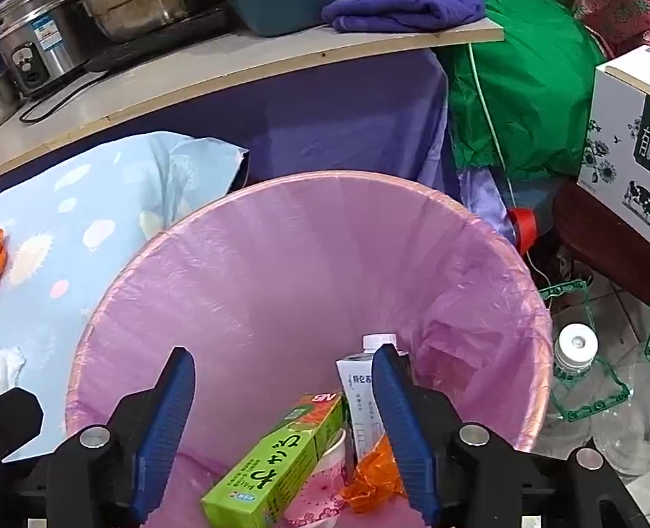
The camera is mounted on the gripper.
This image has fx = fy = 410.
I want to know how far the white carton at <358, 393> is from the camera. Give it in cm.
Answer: ~31.0 centimeters
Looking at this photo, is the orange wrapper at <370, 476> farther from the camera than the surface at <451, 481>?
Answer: yes
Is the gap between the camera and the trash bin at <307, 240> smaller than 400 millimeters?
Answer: yes
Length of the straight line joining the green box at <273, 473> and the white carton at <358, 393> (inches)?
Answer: ~3.9 inches
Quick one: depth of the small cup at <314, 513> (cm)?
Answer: ~29.4 centimeters
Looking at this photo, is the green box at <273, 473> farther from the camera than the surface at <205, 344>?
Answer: no
